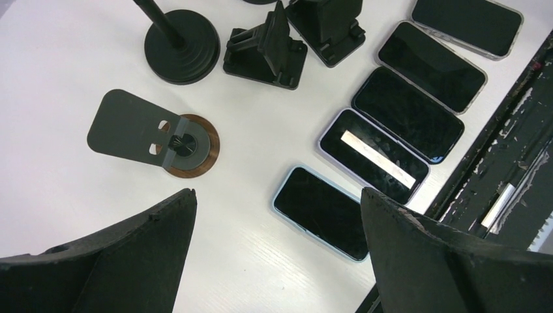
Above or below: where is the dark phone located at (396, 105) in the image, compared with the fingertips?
above
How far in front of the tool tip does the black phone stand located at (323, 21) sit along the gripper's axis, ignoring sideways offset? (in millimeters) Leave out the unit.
260
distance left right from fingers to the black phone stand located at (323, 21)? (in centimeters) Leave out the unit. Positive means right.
+6
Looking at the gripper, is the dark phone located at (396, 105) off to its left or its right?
right
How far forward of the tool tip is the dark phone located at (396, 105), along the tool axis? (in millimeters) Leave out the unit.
225
